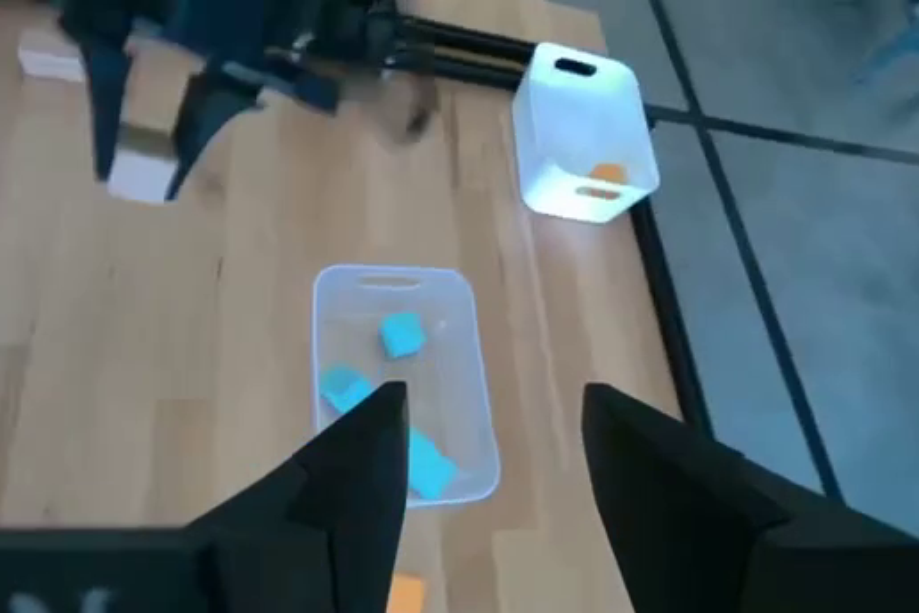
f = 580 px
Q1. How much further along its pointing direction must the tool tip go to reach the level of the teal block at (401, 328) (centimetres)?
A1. 39.6 centimetres

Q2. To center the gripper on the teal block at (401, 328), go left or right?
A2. left

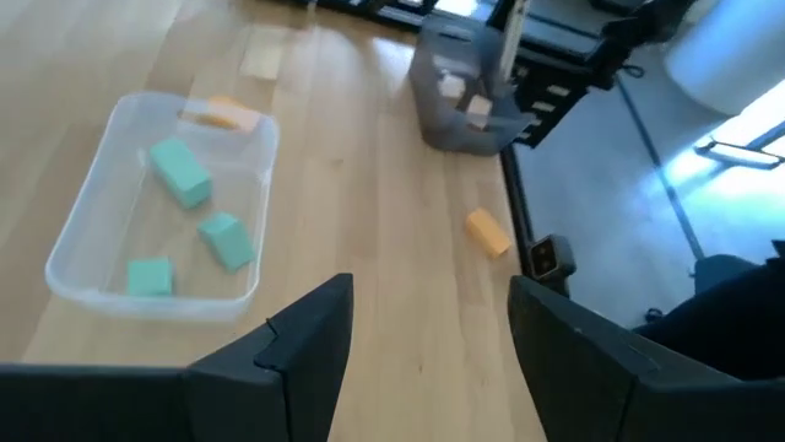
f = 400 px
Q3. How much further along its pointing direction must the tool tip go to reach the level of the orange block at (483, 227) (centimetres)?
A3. 38.0 centimetres

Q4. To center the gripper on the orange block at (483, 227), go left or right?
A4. right

